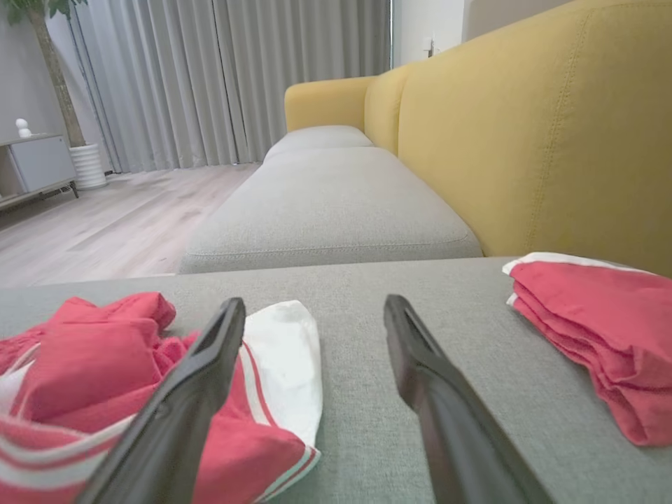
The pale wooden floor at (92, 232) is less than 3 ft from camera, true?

nope

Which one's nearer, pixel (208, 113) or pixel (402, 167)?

Of the two, pixel (208, 113) and pixel (402, 167), the one nearest the camera is pixel (402, 167).

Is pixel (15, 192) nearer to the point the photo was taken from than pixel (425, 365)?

nope

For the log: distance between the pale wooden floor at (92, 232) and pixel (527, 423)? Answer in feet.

Pixel (527, 423) lies at a distance from the pale wooden floor at (92, 232) of about 7.2 ft.

